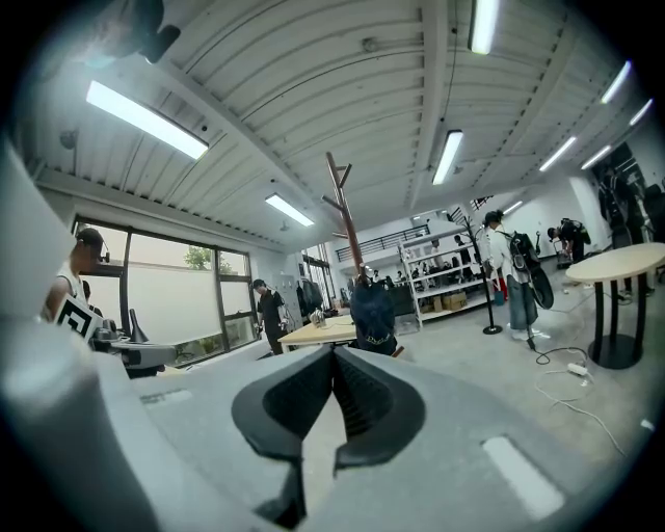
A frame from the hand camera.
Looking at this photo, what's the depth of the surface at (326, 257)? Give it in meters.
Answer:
The surface at (326, 257) sits about 5.14 meters away.
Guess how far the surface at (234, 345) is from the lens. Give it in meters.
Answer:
It's roughly 2.72 meters from the lens.
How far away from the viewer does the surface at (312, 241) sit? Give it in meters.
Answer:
Roughly 4.32 meters.
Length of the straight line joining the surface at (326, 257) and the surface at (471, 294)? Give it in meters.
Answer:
Approximately 4.19 meters.
